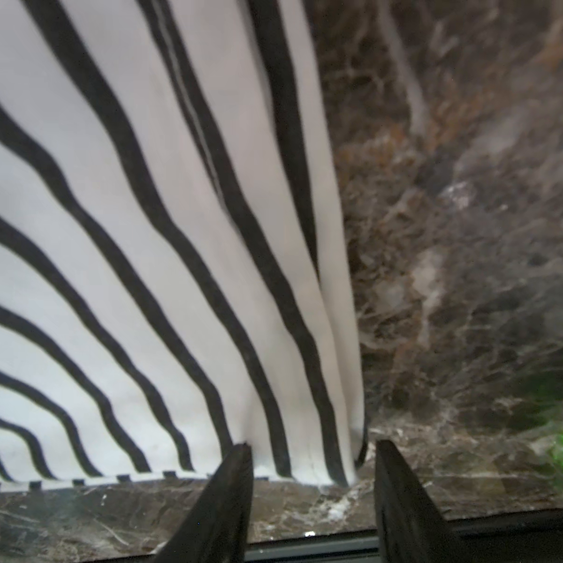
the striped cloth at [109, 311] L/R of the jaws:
Left.
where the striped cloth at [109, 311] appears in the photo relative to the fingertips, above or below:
Above.
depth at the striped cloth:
8 cm.
